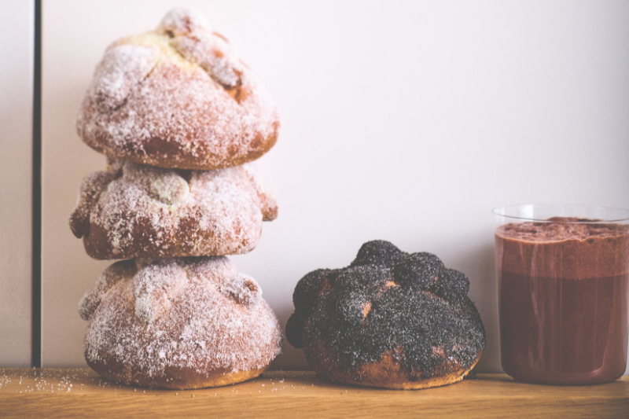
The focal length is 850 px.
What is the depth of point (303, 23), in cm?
56.0
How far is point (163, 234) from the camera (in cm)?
45.8
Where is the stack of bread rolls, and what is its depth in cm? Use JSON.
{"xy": [177, 210], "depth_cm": 46.3}
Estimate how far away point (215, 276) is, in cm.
49.2
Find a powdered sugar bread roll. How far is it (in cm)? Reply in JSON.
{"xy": [171, 212], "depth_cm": 46.3}
